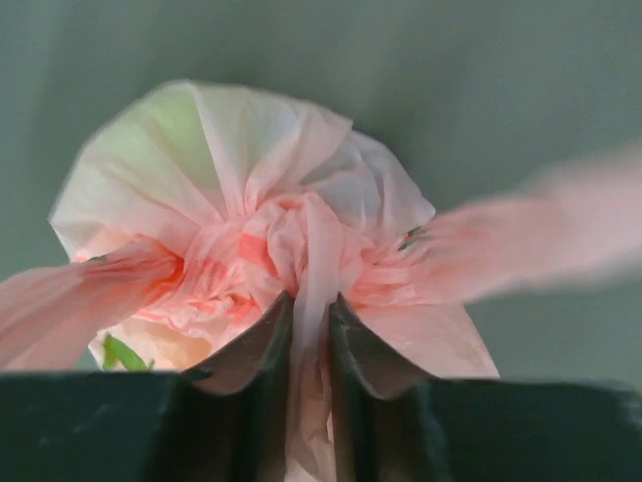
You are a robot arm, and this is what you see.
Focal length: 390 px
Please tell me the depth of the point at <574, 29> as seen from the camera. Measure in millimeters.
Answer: 240 millimeters
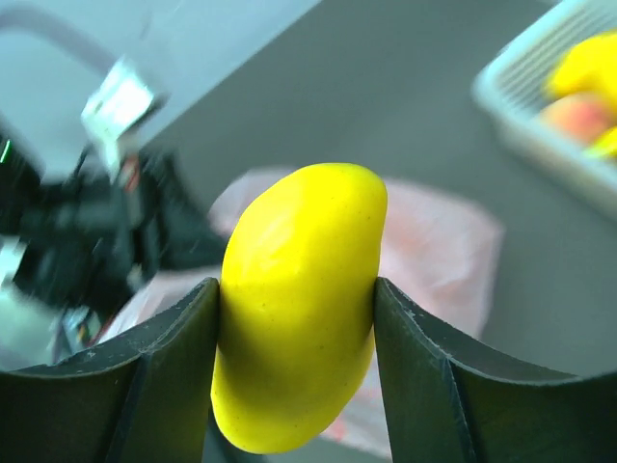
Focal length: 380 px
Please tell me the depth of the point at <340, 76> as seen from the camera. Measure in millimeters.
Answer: 617 millimeters
